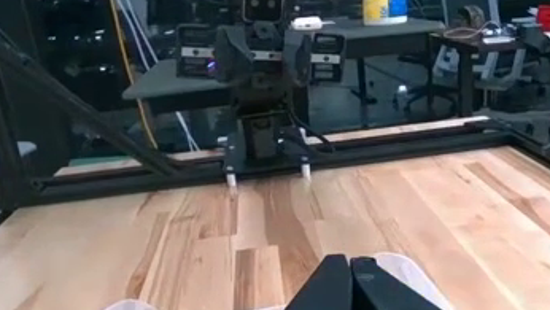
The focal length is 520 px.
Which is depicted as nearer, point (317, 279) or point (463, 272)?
point (317, 279)

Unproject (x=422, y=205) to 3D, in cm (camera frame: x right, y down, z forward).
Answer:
(17.4, 6.0, 59.4)

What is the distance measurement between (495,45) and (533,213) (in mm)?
2181

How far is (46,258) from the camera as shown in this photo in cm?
59.2

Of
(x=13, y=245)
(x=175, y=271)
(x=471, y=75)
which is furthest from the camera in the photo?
(x=471, y=75)

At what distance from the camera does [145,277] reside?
51.6cm

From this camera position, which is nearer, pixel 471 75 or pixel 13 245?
pixel 13 245

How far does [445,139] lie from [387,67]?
9.728 ft

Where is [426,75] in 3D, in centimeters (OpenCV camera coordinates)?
(103.5, -53.7, 347.6)

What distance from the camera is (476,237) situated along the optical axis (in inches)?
19.62

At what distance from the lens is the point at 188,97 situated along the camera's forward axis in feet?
4.145

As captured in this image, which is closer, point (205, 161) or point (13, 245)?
point (13, 245)

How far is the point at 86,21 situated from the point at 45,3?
0.881 ft

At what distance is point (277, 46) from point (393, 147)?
303 millimetres

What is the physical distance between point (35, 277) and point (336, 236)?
1.050 feet

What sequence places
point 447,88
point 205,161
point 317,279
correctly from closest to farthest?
1. point 317,279
2. point 205,161
3. point 447,88

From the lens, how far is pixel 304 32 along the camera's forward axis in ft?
1.890

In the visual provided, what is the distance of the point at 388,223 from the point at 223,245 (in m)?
0.183

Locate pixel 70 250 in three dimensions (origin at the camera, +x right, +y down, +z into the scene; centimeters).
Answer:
(-23.6, 11.1, 60.3)

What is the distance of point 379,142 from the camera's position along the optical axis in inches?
32.82

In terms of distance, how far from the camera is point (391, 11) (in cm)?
130.7

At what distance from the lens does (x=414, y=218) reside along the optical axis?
1.849ft

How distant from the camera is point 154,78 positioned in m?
1.446
